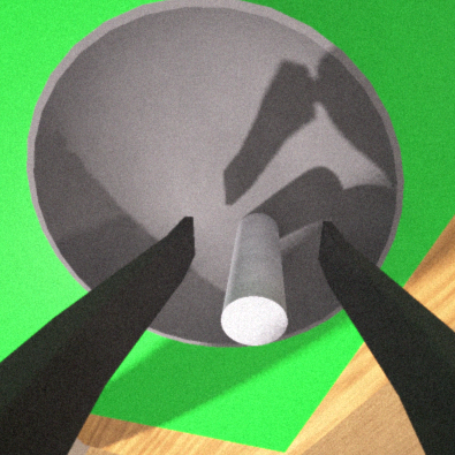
Looking at the image, does the bowl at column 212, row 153 sit to the right of the end effector?
Answer: Nope
Looking at the image, does point column 148, row 76 sit to the right of the end effector?
Answer: Nope
Looking at the image, does point column 371, row 9 sit to the right of the end effector?
Answer: Yep
Along the approach vector, what's the offset from the TCP to the bowl? (in cm) A rough figure will do. Leave out the unit.
Answer: 3
